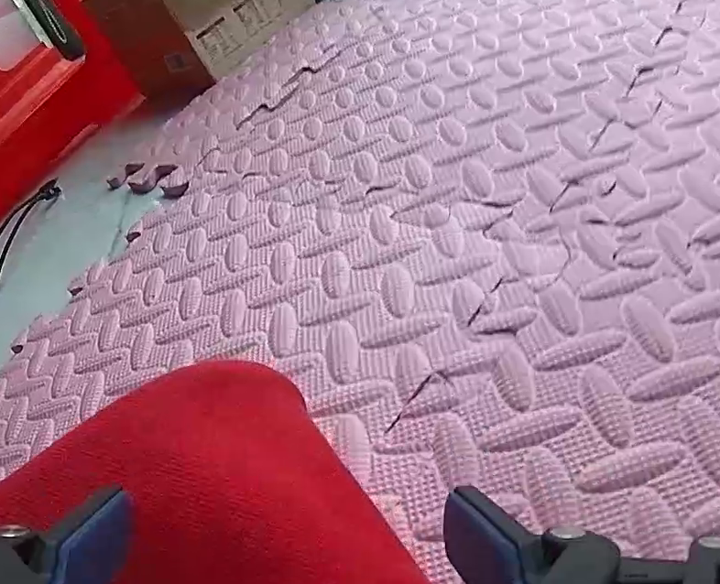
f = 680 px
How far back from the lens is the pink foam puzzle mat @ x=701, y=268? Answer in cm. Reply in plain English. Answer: From where the picture was taken, the pink foam puzzle mat @ x=701, y=268 is about 24 centimeters away.
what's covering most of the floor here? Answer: the floor is mostly covered with pink interlocking mats that have a raised pattern.
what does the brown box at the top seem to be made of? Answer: it looks like it's made of cardboard.
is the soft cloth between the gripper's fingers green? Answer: no, the cloth is red.
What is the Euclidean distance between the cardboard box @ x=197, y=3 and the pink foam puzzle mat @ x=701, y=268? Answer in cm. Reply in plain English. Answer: The pink foam puzzle mat @ x=701, y=268 lies at a distance from the cardboard box @ x=197, y=3 of about 53 centimeters.
